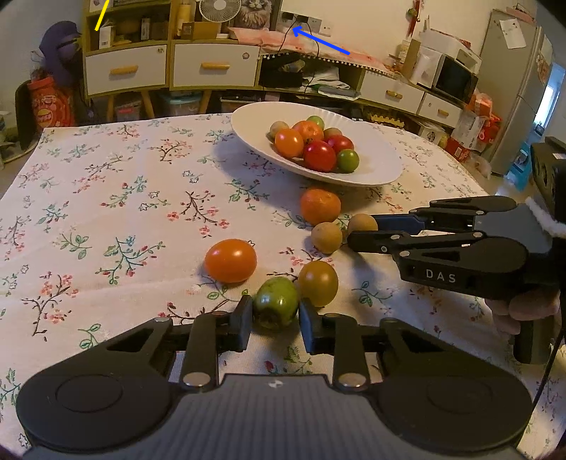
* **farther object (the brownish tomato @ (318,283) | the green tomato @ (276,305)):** brownish tomato
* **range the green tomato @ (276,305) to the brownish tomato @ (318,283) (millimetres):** 39
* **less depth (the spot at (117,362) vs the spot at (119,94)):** spot at (117,362)
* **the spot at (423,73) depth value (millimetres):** 1152
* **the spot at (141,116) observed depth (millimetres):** 1019
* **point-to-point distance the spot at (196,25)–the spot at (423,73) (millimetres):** 1276
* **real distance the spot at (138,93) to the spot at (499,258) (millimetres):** 1285
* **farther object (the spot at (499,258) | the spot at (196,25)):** spot at (196,25)
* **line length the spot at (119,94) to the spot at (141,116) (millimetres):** 164
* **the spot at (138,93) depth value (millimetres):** 922
